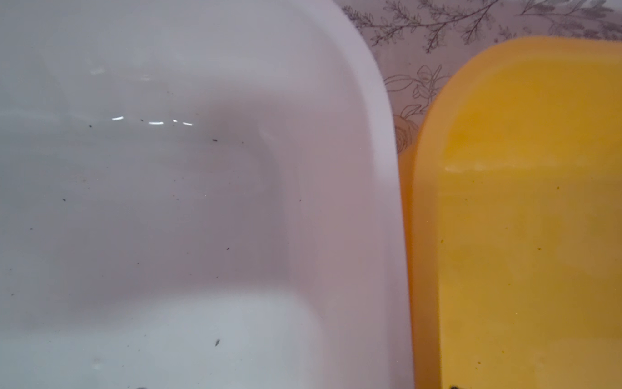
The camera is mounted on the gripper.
Question: Please tell me the depth of point (466, 241) as seen from the camera. Report lengths in mm. Tell me briefly.
Answer: The range from the camera to point (466, 241) is 162 mm.

Question: Estimate depth: point (6, 249). Report lengths in mm. Tell me briefly.
Answer: Seen from the camera, point (6, 249) lies at a depth of 126 mm.

Question: Determine whether point (539, 323) is positioned farther from the camera than point (544, 116). Yes or no?
Answer: yes

Question: Report the depth value at point (329, 386). Report lengths in mm. Tell me briefly.
Answer: Relative to the camera, point (329, 386) sits at a depth of 140 mm.

Question: What's the distance from my viewpoint to point (557, 227), in mm? Tell me briefly.
Answer: Point (557, 227) lies at roughly 173 mm from the camera.

Question: distance from point (6, 249) to point (329, 386), in mm? Tell me briefly.
Answer: Measured in 3D, the distance from point (6, 249) to point (329, 386) is 154 mm.

Question: Give me the depth of point (111, 200). Report lengths in mm. Tell me briefly.
Answer: The depth of point (111, 200) is 136 mm.

